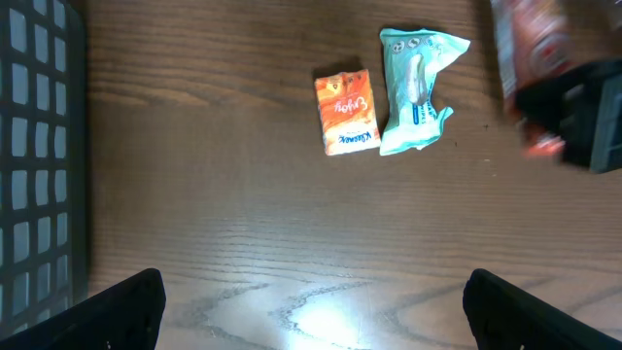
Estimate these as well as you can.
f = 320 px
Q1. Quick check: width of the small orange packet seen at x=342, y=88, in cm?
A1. 4.9 centimetres

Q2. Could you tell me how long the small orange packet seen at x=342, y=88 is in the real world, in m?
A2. 0.074 metres

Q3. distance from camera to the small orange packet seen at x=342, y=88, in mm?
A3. 295 millimetres

